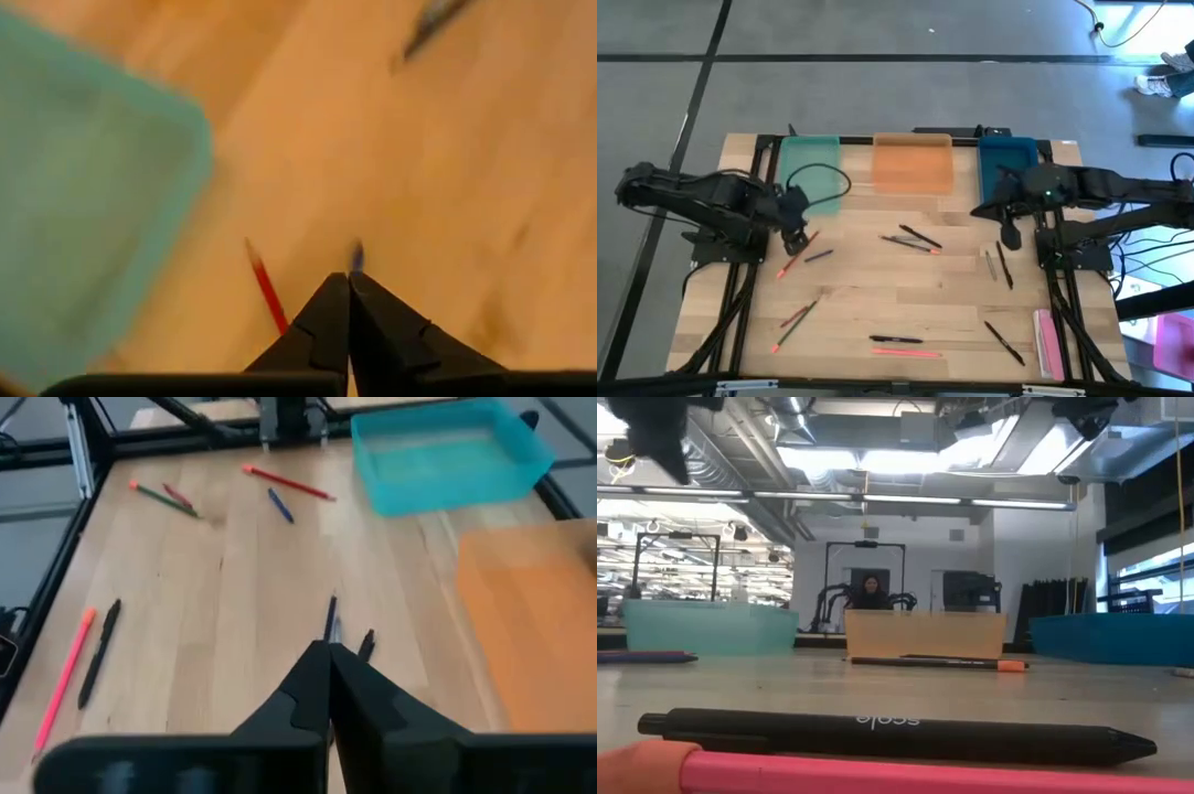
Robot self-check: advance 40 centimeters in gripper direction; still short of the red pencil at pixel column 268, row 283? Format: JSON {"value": false}
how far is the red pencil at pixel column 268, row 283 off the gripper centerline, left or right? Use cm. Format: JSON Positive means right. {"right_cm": -3.9}
